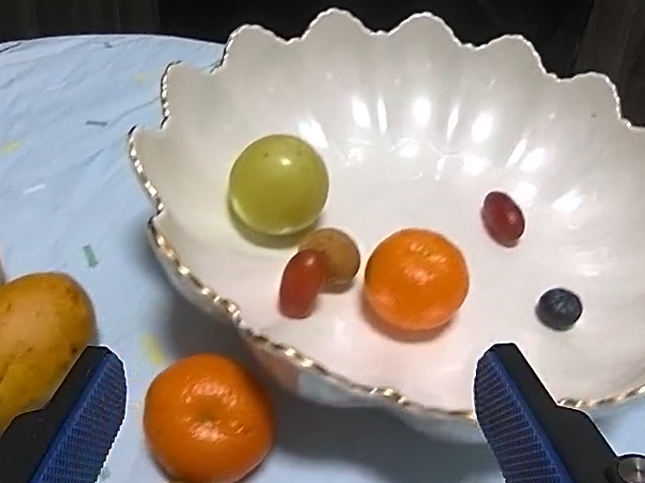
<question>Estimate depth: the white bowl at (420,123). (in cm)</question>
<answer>36.3 centimetres</answer>
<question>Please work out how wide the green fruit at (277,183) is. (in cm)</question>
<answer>4.6 centimetres</answer>
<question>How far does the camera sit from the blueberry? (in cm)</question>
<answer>24.9 centimetres</answer>
